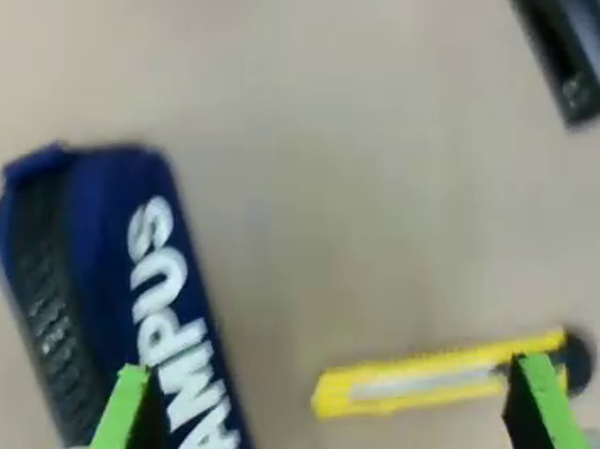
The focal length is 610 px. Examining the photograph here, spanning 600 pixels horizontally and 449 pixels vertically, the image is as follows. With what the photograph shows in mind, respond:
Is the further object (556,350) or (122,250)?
(556,350)

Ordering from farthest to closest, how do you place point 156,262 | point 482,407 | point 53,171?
point 482,407
point 156,262
point 53,171

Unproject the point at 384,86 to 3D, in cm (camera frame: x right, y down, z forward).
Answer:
(4.0, -6.5, 28.3)

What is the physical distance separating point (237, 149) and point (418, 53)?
0.097m

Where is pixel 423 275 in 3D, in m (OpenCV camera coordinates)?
(0.060, 0.025, 0.293)

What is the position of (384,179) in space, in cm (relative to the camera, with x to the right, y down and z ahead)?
(4.0, -2.1, 28.8)

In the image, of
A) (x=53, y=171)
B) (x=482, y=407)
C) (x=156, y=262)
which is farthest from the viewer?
(x=482, y=407)

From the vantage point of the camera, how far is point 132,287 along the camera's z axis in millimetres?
250

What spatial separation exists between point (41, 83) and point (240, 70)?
10.2 cm

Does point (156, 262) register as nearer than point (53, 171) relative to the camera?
No

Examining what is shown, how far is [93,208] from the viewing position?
8.80 inches

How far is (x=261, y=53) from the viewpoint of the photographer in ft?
0.926

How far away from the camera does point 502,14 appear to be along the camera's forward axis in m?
0.277

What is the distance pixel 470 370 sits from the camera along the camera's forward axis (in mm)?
294

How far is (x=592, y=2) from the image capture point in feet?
0.762

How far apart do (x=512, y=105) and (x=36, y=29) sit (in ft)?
0.788

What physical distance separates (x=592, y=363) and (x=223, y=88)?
0.234m

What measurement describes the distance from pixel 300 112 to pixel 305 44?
3.2 centimetres

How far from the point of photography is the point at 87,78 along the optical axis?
286 millimetres

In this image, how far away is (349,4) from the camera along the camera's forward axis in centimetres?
27.8

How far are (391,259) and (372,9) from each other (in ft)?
0.392

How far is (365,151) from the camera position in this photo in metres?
0.287
